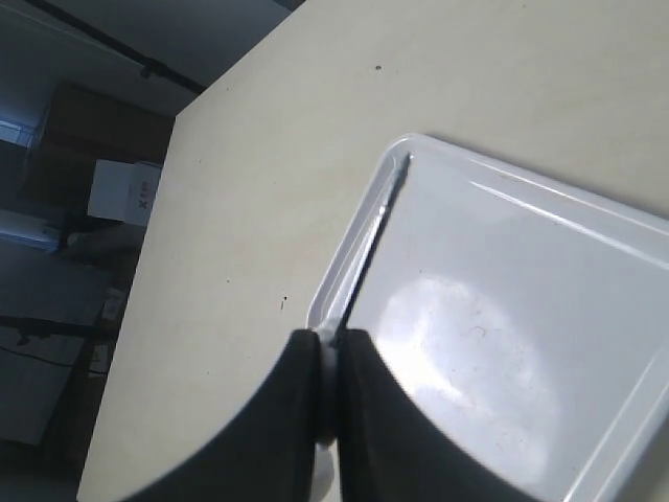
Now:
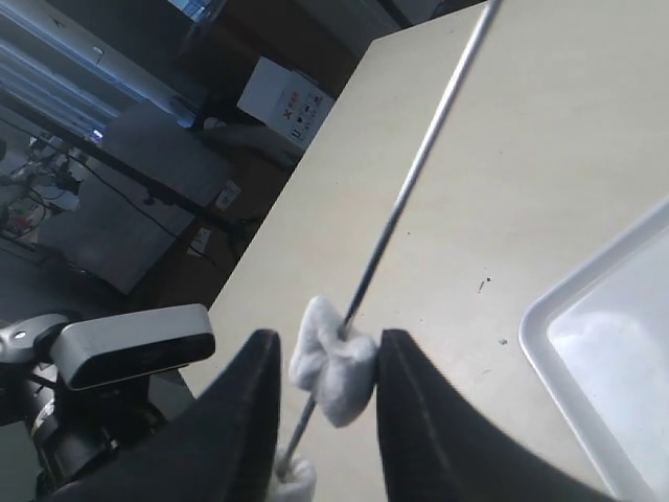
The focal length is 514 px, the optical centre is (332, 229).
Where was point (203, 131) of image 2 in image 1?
[67, 249]
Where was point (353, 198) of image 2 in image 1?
[186, 265]
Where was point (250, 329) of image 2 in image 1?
[128, 431]
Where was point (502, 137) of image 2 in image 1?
[274, 169]
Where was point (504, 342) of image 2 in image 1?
hidden
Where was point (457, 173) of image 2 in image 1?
[251, 212]
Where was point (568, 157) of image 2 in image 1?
[316, 169]
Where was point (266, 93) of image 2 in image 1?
[114, 193]
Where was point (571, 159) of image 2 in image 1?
[318, 170]
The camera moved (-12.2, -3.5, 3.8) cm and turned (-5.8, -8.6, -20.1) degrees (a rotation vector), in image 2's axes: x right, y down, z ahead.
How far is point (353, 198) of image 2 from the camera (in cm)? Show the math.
Match in image 1: (186, 265)
Lens distortion: small
Corrected for the turn = (186, 265) rotated by (5.8, 8.6, 20.1) degrees = (270, 176)
Disparity in x = 270 − 353 = -83 px
Pixels from centre = 270 − 332 = -62 px
Depth = (focal length × move right − pixels from centre × move ahead) / disparity = (514 × (-12.2) − (-62) × 3.8) / (-83) = (-6270.8 − (-235.6)) / (-83) = -6035.2 / (-83) = 72.7 cm
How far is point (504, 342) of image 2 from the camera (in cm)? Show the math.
Match in image 1: hidden, so can't triangulate
Depth by eye ≈ 41.8 cm
